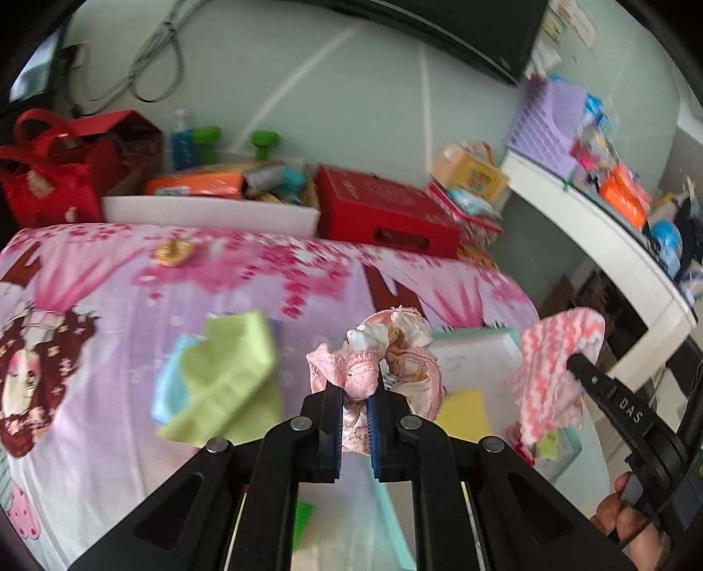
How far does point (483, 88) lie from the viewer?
21.66 inches

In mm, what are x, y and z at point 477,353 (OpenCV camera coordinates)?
(182, 73, 352)

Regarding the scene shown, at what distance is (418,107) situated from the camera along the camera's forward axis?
59.4 cm

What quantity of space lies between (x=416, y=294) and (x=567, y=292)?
1.524 metres

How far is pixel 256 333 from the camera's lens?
22.1 centimetres

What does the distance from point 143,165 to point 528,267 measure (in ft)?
5.328

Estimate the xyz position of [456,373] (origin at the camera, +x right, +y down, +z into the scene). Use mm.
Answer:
(133, 89, 314)

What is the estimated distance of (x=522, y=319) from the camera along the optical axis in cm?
46.4

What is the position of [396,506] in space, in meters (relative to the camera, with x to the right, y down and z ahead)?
(0.040, 0.175, 0.182)

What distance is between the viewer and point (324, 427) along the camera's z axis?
3.09 inches

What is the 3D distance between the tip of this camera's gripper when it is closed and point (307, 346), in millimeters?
162

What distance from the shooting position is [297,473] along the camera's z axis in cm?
6.1

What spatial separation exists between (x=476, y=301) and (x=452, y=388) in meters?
0.217

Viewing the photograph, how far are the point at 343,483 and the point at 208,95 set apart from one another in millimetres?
791

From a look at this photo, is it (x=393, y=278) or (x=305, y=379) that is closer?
(x=305, y=379)

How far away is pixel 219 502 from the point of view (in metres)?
0.047

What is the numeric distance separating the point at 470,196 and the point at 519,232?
573mm

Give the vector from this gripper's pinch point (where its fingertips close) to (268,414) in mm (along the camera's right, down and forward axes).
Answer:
(-62, 51, 57)

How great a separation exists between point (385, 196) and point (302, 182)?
7.85 inches

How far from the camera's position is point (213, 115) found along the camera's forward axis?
1.620 feet

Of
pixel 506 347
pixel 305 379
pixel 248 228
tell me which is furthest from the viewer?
pixel 248 228

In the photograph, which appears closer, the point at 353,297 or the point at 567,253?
the point at 353,297

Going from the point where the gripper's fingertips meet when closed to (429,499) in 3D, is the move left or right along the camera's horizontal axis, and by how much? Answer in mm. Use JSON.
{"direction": "right", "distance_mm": 18}

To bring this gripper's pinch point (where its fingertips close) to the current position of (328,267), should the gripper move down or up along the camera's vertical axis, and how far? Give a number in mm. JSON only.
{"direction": "up", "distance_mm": 86}

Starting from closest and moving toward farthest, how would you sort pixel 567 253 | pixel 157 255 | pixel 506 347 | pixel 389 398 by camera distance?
pixel 389 398, pixel 157 255, pixel 506 347, pixel 567 253

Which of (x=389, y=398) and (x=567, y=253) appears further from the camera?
(x=567, y=253)

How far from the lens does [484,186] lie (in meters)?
0.703
